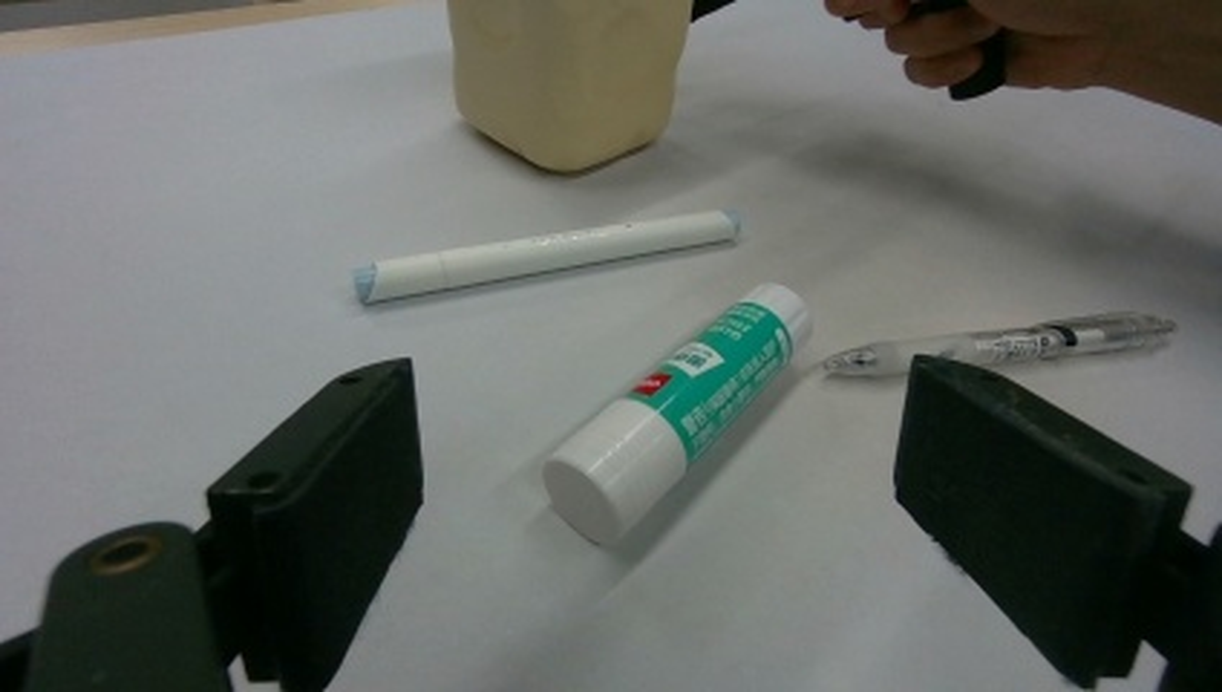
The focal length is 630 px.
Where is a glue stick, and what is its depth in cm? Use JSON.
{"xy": [621, 462], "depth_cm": 14.6}
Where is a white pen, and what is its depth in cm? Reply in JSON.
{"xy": [474, 266], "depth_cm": 21.3}
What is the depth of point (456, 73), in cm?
27.3
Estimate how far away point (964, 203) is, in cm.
30.7
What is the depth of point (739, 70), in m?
0.402
